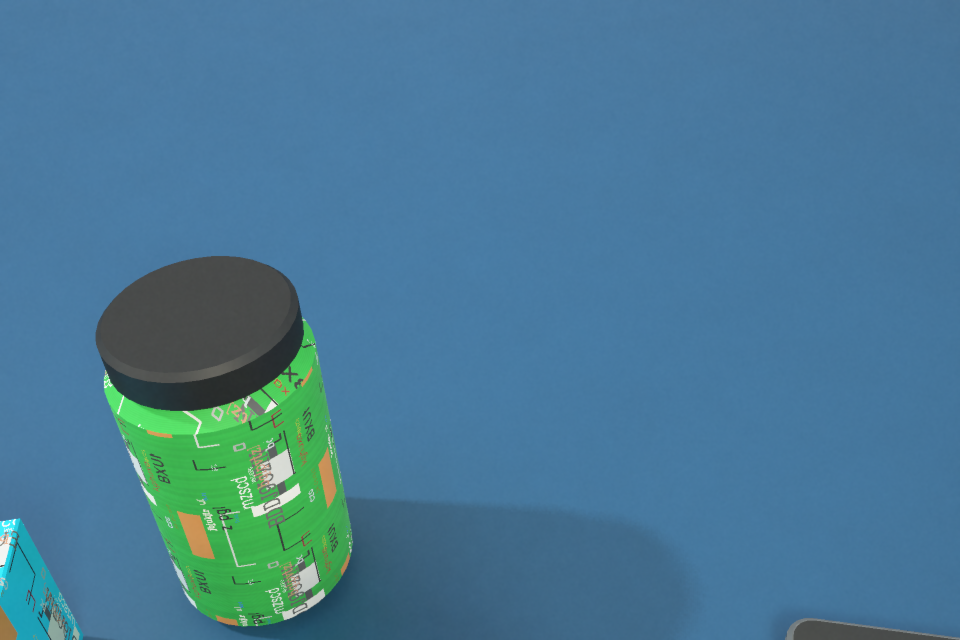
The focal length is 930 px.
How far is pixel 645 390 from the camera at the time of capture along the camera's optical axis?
424 millimetres

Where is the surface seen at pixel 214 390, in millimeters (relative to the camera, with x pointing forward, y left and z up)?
(262, 75, -20)

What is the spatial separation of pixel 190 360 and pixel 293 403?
3.5cm

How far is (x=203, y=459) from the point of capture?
27.4 centimetres

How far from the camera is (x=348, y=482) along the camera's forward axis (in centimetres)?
38.7

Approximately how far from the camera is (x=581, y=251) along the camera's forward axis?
511 millimetres

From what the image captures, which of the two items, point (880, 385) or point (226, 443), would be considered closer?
point (226, 443)

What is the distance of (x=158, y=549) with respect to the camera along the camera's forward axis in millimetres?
364

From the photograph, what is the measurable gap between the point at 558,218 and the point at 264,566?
29.3cm

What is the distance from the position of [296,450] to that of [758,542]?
0.602 feet

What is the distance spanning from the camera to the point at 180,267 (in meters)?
0.297

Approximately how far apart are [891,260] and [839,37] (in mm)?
302

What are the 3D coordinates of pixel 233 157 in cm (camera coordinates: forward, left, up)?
(60.6, 16.1, 10.6)

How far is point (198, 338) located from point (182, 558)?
0.089 m

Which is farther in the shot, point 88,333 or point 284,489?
point 88,333

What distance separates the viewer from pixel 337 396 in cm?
42.8

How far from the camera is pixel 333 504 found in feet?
1.063

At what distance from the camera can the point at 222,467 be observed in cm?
27.7

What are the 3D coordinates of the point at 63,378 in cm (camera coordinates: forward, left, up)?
(44.4, 20.0, -2.8)

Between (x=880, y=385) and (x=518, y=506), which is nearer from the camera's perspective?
(x=518, y=506)

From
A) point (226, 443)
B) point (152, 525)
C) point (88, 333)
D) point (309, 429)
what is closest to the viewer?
point (226, 443)

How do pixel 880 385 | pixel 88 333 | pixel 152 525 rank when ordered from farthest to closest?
pixel 88 333 → pixel 880 385 → pixel 152 525

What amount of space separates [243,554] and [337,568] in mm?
46
